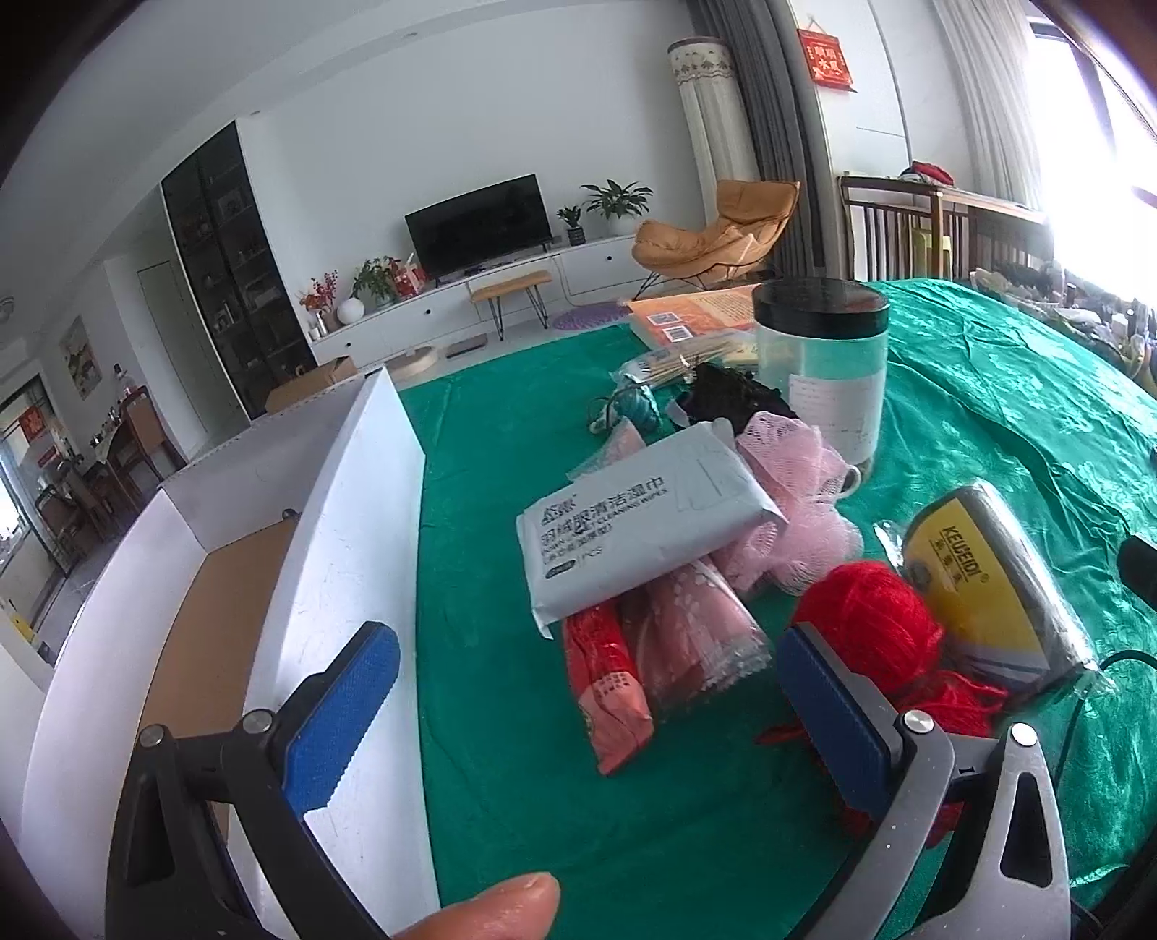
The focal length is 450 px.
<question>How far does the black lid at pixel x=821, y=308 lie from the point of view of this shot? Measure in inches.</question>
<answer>Around 8 inches</answer>
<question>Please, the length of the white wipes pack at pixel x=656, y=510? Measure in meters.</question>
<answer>Around 0.11 meters</answer>
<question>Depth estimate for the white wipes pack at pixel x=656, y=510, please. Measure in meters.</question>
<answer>Around 0.19 meters</answer>
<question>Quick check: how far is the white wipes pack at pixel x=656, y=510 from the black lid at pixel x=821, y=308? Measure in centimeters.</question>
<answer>Around 14 centimeters</answer>
